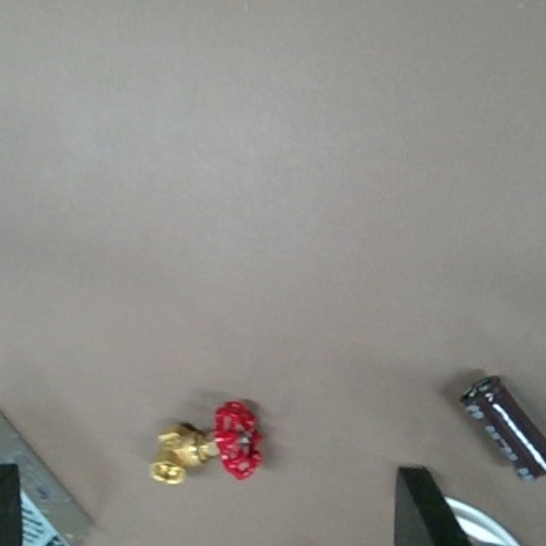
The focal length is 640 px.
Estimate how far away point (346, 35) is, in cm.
41.8
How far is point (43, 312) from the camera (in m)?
0.485
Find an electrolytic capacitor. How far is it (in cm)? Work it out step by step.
Position in the image: (489, 400)
Opposite edges: (474, 383), (545, 474)
Apparent span = sqrt((545 - 474)**2 + (474 - 383)**2) = 115 px
Actual span ~ 6.7 cm
Distance = focal length * actual span / apparent span = 640 * 6.7 / 115 = 37.3 cm
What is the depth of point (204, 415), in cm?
46.2
